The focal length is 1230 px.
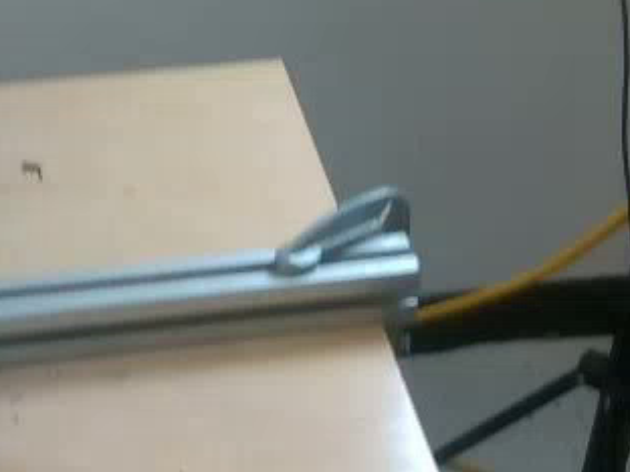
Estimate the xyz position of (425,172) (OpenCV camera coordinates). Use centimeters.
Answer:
(13.4, -7.7, 153.5)

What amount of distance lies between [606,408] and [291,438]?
0.588 metres

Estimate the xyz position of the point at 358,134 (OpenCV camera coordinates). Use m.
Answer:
(0.051, -0.120, 1.481)

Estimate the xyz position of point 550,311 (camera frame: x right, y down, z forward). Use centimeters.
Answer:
(32.9, 10.7, 175.4)

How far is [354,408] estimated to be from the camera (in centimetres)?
52.8

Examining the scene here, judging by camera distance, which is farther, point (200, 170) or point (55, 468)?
point (200, 170)

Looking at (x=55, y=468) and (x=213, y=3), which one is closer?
(x=55, y=468)

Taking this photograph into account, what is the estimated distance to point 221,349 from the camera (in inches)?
21.93

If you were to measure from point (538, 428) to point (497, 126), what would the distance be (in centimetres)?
41.1

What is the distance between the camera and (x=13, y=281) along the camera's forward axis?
1.780 feet

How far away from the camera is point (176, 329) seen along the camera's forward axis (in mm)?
552

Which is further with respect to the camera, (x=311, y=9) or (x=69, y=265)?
(x=311, y=9)

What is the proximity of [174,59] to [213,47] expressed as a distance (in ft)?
0.145

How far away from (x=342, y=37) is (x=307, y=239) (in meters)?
0.869

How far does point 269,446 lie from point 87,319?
9.9cm

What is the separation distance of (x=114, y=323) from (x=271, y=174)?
0.169 metres

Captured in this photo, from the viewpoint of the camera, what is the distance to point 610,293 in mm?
1752

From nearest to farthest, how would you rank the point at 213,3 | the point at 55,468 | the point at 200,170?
1. the point at 55,468
2. the point at 200,170
3. the point at 213,3

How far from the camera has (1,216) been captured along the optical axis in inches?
25.25

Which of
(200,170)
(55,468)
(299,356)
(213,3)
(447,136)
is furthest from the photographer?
(447,136)

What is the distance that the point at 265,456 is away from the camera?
50.2cm

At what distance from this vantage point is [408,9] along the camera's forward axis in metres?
1.397

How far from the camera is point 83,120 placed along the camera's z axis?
2.377 feet
